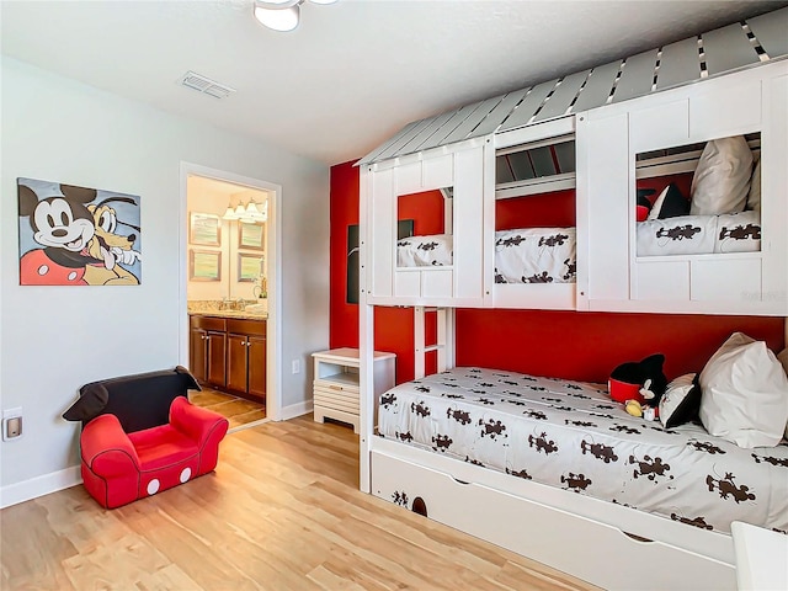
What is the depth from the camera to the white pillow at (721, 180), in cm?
157.4
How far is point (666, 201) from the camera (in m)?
1.826
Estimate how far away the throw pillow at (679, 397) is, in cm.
169.4
